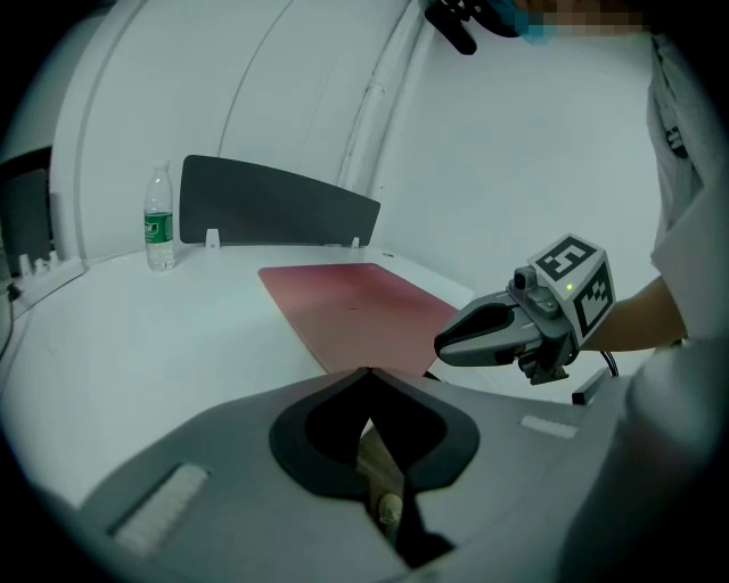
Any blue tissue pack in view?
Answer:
No
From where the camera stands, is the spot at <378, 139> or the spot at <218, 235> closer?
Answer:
spot at <218, 235>
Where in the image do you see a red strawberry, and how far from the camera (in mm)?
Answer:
Not in view
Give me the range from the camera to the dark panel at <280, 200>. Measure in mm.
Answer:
489
